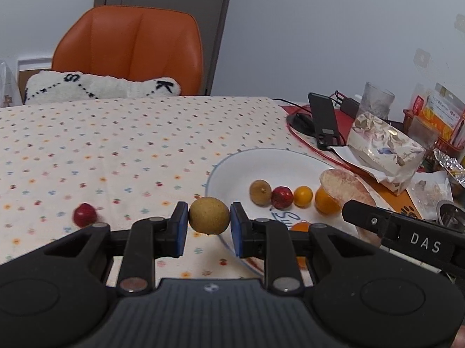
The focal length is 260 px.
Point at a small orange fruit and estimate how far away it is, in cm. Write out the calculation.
Pixel: (303, 195)
Edges: (302, 208), (303, 185)
Apparent span = √((303 - 302)² + (208 - 185)²) = 23 px
Physical span ≈ 2.7 cm
Distance from the camera = focal length × physical span / apparent span = 260 × 2.7 / 23 = 30.5 cm
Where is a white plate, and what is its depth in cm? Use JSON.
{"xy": [231, 165], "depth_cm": 28.9}
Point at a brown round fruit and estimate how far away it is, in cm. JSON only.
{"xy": [209, 215], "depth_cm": 14.4}
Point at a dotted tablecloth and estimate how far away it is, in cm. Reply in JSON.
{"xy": [73, 151], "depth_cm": 31.2}
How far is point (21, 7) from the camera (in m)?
1.073
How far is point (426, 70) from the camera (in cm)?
58.6
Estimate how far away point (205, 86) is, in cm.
192.6
